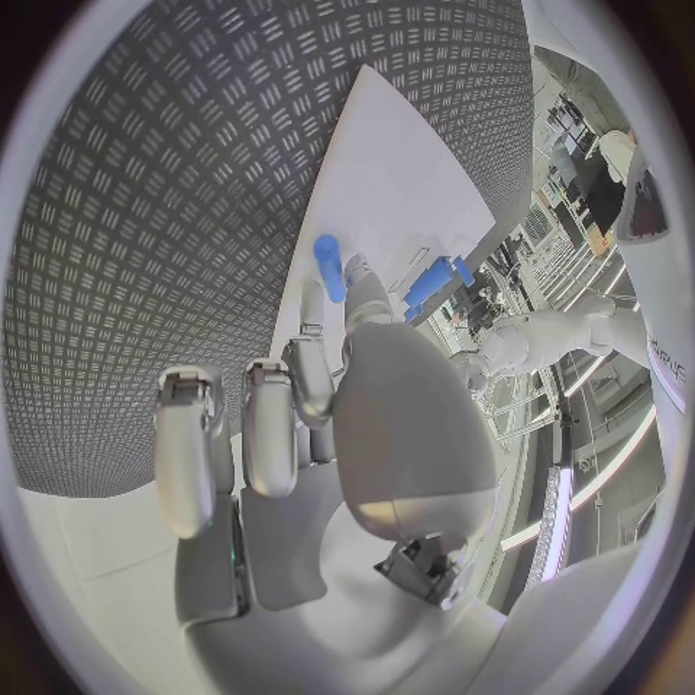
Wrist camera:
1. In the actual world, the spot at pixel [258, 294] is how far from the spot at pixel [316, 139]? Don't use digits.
Eighty-two millimetres.
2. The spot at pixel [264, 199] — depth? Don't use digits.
Seventy-two millimetres.
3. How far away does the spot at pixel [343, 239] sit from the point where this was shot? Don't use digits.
One hundred nineteen millimetres.
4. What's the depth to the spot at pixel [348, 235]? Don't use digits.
One hundred eighteen millimetres.
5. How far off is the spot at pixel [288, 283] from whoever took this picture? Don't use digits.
One hundred twenty-five millimetres.
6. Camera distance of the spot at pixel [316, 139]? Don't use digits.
Sixty-three millimetres.
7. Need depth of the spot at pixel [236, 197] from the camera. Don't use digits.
Sixty-four millimetres.
